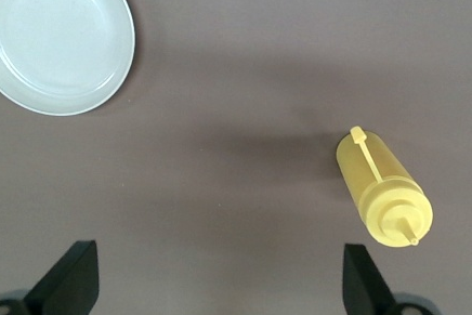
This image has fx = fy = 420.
Query: Please estimate the fingertips' distance from the yellow bottle. No need to be exact. Reply in plain English.
Result: approx 258 mm
